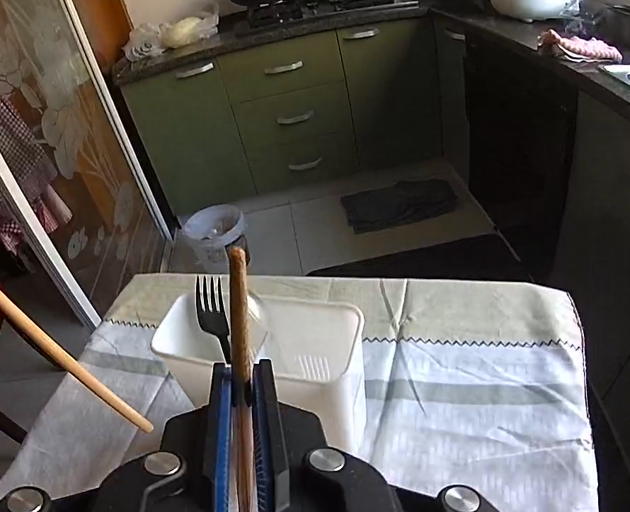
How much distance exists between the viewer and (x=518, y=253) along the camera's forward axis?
1.393 metres

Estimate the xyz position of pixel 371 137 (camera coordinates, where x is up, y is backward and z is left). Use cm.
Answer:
(49.9, -180.6, -24.9)

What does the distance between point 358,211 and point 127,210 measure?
93.4 cm

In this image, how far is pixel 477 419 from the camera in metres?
0.365

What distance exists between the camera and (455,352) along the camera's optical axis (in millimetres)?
426

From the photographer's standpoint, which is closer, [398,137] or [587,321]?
[587,321]

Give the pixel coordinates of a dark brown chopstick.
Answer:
(240, 316)

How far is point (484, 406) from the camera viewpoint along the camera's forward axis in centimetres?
37.5

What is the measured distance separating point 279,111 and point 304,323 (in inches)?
59.79

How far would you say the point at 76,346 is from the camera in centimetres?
148.1

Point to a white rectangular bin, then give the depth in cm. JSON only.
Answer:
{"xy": [309, 359], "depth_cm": 26.5}

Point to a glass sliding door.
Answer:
(12, 76)

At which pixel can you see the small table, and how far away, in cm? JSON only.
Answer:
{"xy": [472, 394], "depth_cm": 38.6}

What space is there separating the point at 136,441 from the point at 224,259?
48.56 inches

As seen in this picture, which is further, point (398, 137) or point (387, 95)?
point (398, 137)

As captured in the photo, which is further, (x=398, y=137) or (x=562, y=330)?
(x=398, y=137)

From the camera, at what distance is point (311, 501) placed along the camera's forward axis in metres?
0.072

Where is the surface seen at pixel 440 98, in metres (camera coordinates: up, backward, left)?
(0.657, -1.717, -0.551)

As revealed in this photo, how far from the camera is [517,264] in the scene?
1.437m

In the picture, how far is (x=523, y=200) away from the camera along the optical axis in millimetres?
1256

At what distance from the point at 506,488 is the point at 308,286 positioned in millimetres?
329
